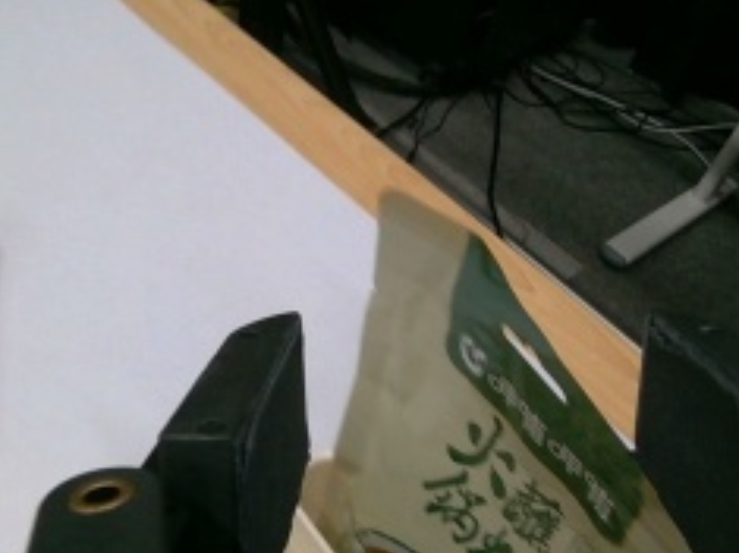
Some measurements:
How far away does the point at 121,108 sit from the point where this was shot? Maybe 17.9 inches.
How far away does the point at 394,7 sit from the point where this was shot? Maybe 65.4 inches.
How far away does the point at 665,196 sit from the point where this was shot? Maybe 64.4 inches.
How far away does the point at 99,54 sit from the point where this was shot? Maybe 19.2 inches.
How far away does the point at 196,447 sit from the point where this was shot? Maybe 2.7 inches.
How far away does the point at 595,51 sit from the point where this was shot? Maybe 80.6 inches.
